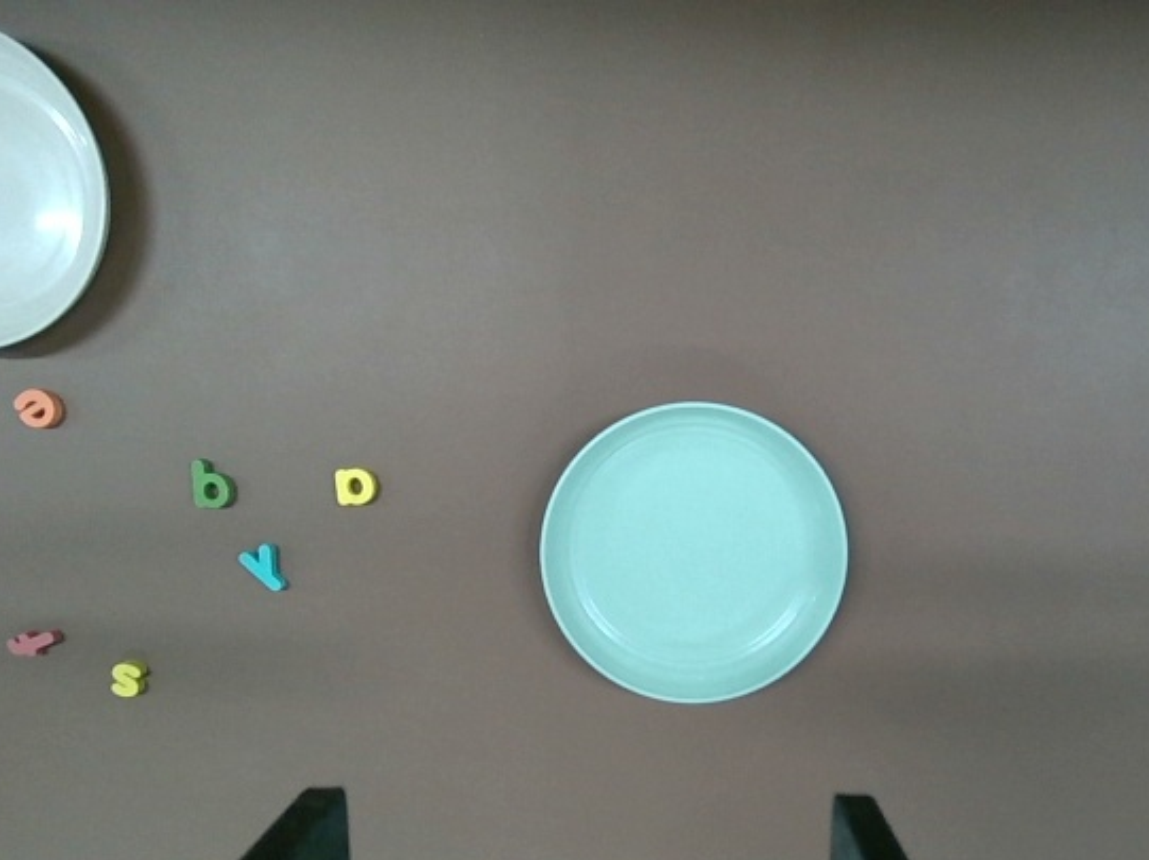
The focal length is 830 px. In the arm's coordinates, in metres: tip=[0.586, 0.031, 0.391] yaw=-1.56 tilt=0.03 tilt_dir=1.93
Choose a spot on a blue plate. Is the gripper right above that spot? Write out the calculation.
Blue plate: pixel (695, 540)
Where the gripper would land: (647, 528)
Offset right in the picture ≈ 0.032 m
Offset up in the picture ≈ -0.008 m
Picture right, in the arm's axes = (cos(yaw), sin(yaw)) = (cos(-1.56), sin(-1.56)) = (0.011, -1.000)
Picture up, in the arm's axes = (-sin(yaw), cos(yaw)) = (1.000, 0.011)
Move = offset right * picture right + offset up * picture up = 0.032 * (0.011, -1.000) + (-0.008) * (1.000, 0.011) = (-0.008, -0.032) m
Target = tip + move = (0.586, 0.031) + (-0.008, -0.032) = (0.578, -0.001) m
Distance to move = sqrt((-0.008)^2 + (-0.032)^2) = 0.033 m
Lined up (within 0.02 m)? 0.033 >= 0.02, so no
